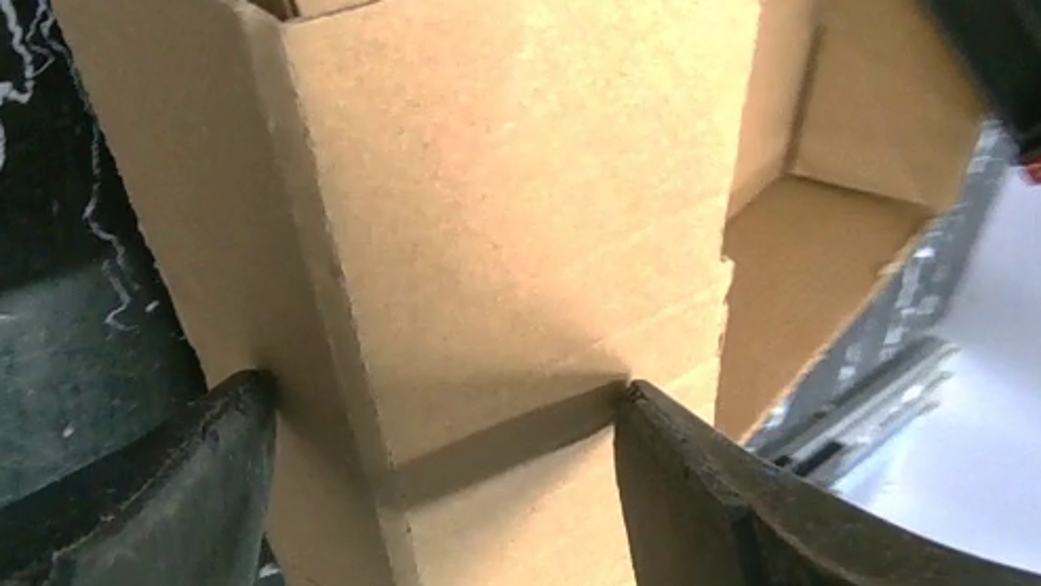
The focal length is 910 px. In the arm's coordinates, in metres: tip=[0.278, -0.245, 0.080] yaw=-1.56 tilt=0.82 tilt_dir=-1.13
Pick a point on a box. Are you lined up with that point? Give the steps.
Box: at (542, 135)
Where the gripper would land if it went straight down: (441, 395)
Error right in the image ≈ 0.003 m
Error up in the image ≈ 0.050 m
Image right, in the arm's axes = (cos(yaw), sin(yaw)) = (cos(-1.56), sin(-1.56)) = (0.011, -1.000)
Image up, in the arm's axes = (-sin(yaw), cos(yaw)) = (1.000, 0.011)
Move = error right · image right + error up · image up = 0.003 · (0.011, -1.000) + 0.050 · (1.000, 0.011) = (0.050, -0.002) m
Target = tip + move = (0.278, -0.245) + (0.050, -0.002) = (0.328, -0.247) m
Length of the move = √(0.050² + (-0.002)²) = 0.050 m
Lined up (within 0.02 m)? 0.050 ≥ 0.02, so no
